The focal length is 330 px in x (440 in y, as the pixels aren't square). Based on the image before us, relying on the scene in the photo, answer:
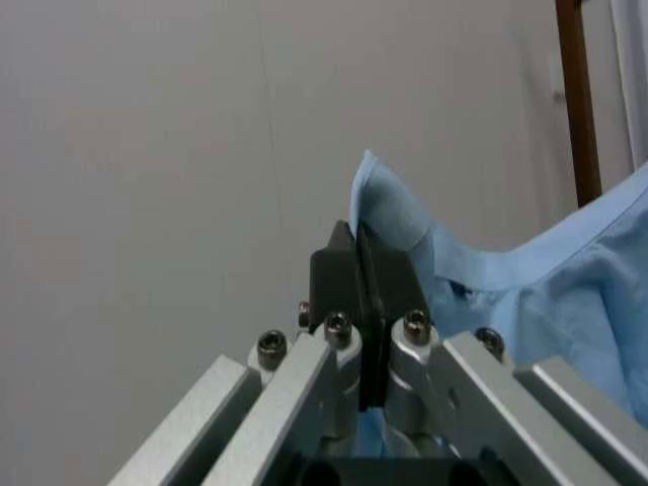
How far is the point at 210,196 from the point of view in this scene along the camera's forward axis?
0.659 m

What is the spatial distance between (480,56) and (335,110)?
442 mm

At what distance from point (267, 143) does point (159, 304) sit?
325 millimetres

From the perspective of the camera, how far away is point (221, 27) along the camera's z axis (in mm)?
678

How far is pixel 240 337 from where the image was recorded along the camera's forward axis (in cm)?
68.0

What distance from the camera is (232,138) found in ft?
2.228

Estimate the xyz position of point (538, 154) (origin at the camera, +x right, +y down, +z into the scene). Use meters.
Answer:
(0.615, -0.192, 0.923)

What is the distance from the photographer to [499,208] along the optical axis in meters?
0.878

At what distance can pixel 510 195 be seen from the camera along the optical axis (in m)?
0.890

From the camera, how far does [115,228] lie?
1.931 ft

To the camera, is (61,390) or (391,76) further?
(391,76)

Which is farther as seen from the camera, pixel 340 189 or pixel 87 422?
pixel 340 189

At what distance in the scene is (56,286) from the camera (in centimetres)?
53.7

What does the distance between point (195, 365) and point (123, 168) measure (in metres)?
0.312

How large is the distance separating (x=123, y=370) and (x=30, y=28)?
47.8cm

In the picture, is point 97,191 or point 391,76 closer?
point 97,191

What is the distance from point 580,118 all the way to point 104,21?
1.124 metres

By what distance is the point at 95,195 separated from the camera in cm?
57.9

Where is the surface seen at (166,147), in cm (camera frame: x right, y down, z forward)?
(-30.1, -14.2, 63.6)

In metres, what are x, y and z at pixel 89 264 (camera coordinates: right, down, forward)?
(-0.400, 0.026, 0.562)

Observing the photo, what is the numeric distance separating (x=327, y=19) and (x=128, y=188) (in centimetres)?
51.2
